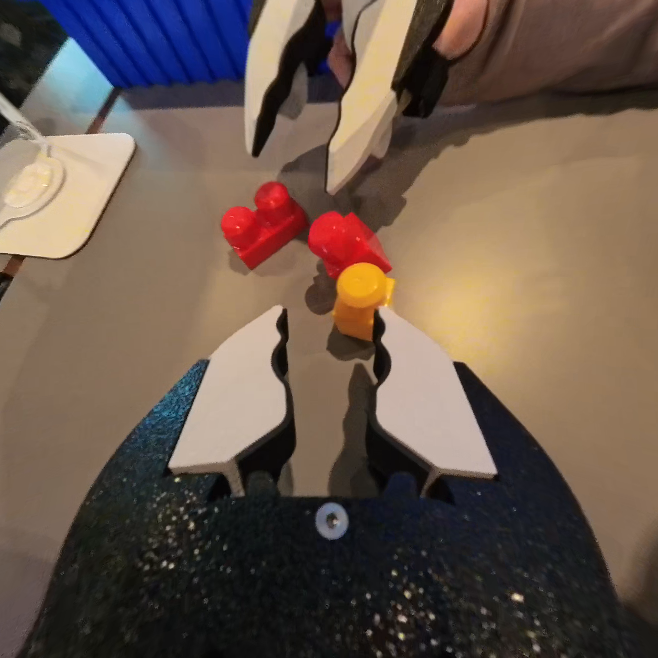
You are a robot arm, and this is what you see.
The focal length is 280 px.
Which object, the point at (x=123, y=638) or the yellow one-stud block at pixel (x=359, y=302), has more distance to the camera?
The yellow one-stud block at pixel (x=359, y=302)
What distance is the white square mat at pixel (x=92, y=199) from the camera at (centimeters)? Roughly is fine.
Around 30 cm
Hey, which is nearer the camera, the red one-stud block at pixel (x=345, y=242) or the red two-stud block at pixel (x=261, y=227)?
The red one-stud block
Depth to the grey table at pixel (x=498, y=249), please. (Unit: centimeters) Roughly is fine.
Around 20 cm
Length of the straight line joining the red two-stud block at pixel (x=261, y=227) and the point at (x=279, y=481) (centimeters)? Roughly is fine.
Around 19 cm
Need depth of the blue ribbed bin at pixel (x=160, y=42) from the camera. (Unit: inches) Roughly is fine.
Around 12 in
